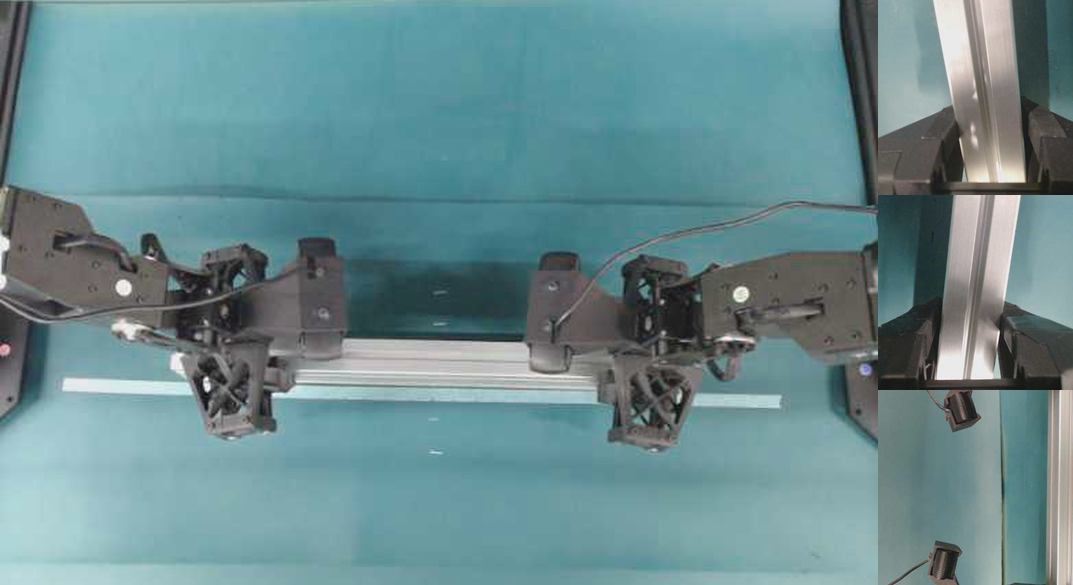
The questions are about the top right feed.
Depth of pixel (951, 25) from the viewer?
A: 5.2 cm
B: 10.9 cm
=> B: 10.9 cm
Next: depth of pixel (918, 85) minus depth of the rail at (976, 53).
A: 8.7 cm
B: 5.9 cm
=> B: 5.9 cm
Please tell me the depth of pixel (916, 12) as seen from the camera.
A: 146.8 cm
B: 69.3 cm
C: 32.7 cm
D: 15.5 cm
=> D: 15.5 cm
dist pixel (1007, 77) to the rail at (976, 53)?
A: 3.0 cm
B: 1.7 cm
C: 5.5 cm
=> B: 1.7 cm
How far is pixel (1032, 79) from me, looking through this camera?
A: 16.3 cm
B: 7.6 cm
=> A: 16.3 cm
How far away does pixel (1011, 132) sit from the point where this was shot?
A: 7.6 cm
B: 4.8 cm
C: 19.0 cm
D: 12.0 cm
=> D: 12.0 cm
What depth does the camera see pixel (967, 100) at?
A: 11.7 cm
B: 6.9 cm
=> A: 11.7 cm
